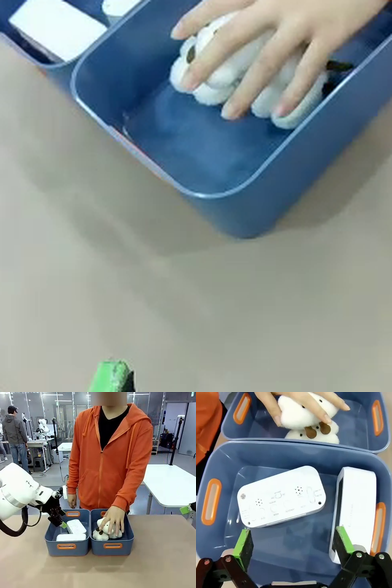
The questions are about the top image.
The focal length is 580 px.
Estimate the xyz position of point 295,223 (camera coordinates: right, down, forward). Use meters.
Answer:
(0.079, 0.022, 0.454)

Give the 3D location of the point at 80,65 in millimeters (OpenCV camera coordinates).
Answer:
(-97, -108, 467)

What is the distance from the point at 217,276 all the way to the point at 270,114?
5.38 inches

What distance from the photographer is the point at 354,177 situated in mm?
456

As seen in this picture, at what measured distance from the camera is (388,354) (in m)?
0.39

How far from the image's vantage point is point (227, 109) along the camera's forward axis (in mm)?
423

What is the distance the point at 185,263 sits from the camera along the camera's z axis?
46.8cm

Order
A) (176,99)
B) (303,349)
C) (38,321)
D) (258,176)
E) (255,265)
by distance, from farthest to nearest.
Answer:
(176,99) → (38,321) → (255,265) → (303,349) → (258,176)

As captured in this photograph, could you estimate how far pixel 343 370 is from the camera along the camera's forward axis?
392 mm

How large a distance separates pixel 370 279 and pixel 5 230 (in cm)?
34.3

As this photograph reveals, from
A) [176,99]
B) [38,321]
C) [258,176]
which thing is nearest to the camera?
[258,176]

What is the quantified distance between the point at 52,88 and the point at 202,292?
0.30 metres

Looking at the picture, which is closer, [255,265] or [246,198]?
[246,198]

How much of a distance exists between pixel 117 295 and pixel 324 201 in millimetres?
188

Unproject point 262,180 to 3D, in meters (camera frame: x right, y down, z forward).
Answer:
(0.044, -0.010, 0.382)

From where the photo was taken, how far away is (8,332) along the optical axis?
0.49 meters

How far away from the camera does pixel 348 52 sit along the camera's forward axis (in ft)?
1.65

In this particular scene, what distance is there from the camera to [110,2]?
54.9 cm

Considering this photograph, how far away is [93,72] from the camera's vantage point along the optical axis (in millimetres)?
481

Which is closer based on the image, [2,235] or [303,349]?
[303,349]

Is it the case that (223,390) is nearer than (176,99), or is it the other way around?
(223,390)

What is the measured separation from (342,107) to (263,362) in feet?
0.64

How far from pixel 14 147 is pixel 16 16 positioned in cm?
13.5
